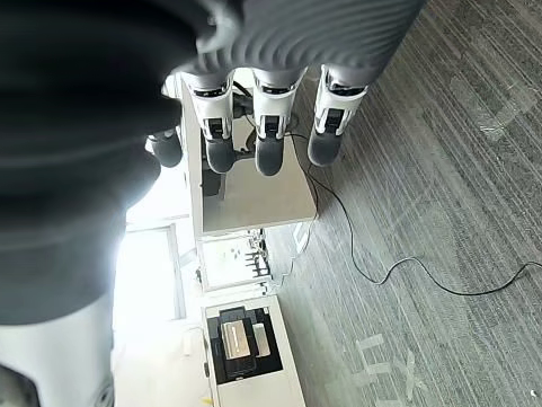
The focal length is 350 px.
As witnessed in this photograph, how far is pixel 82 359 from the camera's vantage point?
9.2 centimetres

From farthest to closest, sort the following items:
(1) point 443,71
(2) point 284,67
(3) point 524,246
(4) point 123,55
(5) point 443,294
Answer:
(5) point 443,294
(1) point 443,71
(3) point 524,246
(2) point 284,67
(4) point 123,55

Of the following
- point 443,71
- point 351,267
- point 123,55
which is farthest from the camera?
point 351,267

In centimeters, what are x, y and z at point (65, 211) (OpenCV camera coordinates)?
(-3.9, 0.2, 6.3)

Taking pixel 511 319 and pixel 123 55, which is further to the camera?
pixel 511 319

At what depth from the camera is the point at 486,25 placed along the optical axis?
2.874 ft

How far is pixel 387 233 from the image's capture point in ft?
4.573

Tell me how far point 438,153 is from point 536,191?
0.981 ft

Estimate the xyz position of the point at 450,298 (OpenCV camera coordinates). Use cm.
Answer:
(54.4, 29.1, 111.9)

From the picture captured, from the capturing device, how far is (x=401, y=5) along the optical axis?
82mm

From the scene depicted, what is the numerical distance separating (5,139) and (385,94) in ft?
4.466

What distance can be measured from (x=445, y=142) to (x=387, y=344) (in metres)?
0.884

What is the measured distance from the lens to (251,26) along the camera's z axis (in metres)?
0.078

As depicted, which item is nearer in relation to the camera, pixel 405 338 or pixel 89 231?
pixel 89 231

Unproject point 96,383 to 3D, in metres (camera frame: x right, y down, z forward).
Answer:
(-0.061, 0.064, 0.116)

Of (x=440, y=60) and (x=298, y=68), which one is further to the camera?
(x=440, y=60)

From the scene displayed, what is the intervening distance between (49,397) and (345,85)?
6.00 inches

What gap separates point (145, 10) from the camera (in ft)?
0.191

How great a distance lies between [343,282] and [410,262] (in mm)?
589

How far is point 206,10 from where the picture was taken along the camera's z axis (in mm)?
66

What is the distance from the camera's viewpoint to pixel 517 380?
0.922m

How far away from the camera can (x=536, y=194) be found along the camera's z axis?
2.696ft

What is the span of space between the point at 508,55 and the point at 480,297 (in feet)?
2.017
